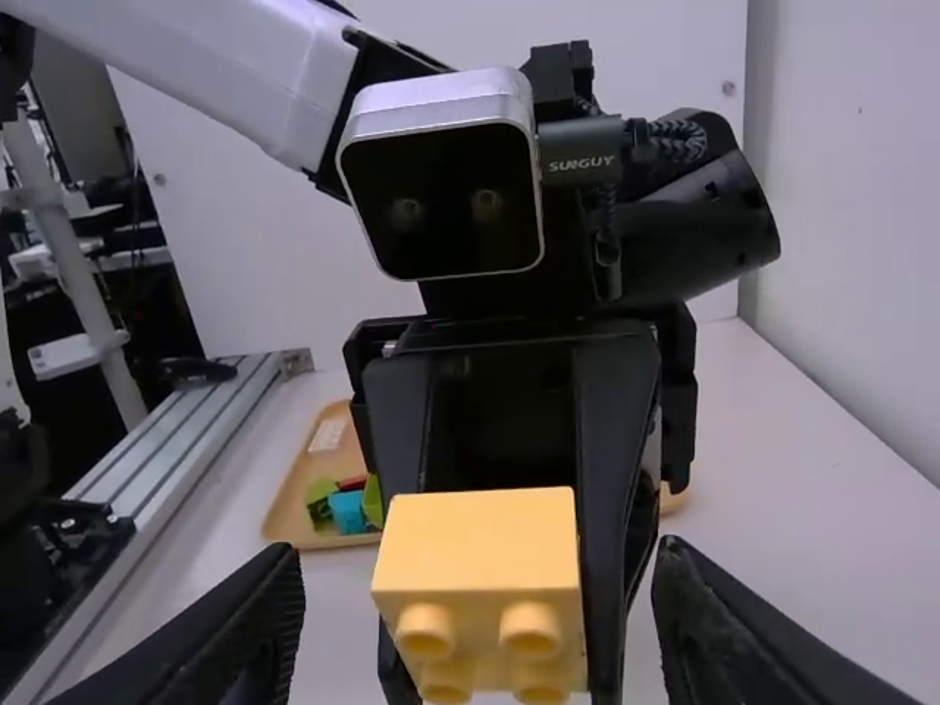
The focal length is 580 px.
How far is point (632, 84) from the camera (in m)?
0.72
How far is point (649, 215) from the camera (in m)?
0.21
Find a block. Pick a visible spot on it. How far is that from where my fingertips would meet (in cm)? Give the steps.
Where the fingertips would meet: pixel (476, 570), depth ≈ 9.5 cm
Block: pixel (478, 544), depth ≈ 9.1 cm
Ahead = object depth - fingertip depth = 9.1 - 9.5 = -0.4 cm
Right of the fingertips ≈ 0.0 cm
Down from the fingertips ≈ -0.6 cm
Distance = sqrt(ahead^2 + right^2 + down^2) = sqrt((-0.4)^2 + 0.0^2 + (-0.6)^2) = 0.7 cm
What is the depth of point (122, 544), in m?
0.49
